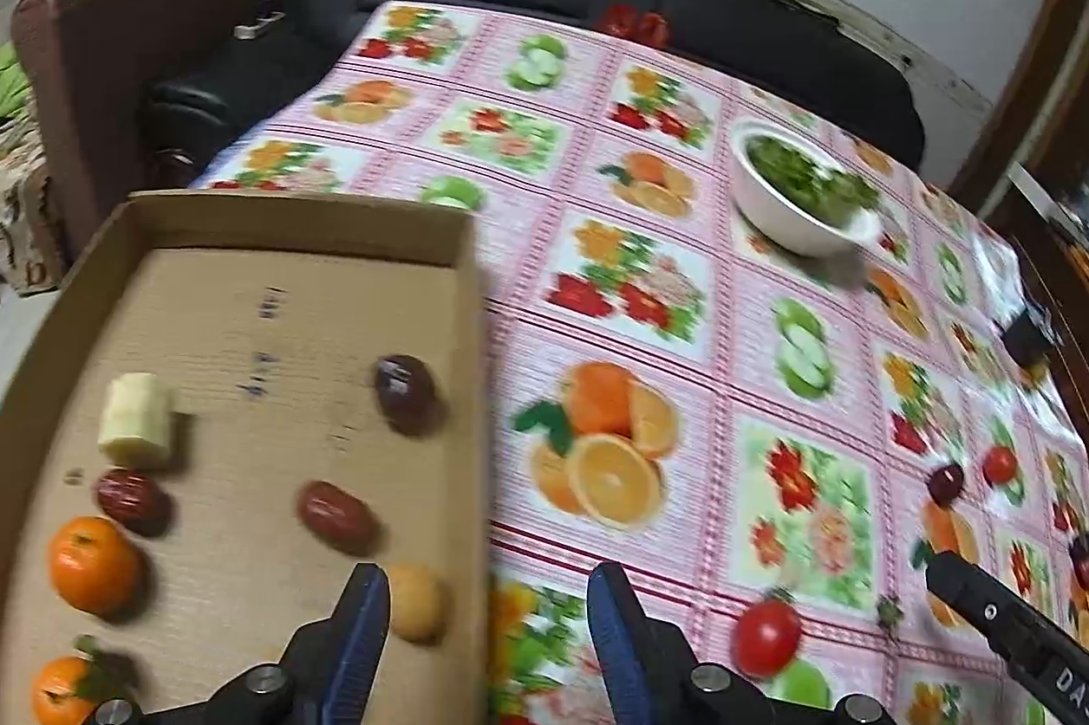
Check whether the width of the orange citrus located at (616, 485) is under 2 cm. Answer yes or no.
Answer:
no
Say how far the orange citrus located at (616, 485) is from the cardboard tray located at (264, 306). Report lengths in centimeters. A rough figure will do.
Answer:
19 cm
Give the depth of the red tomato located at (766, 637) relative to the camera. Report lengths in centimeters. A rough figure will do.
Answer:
18 cm
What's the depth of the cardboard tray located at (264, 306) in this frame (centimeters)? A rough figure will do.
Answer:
25 cm
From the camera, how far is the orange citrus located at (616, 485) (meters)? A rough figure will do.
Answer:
0.23 m
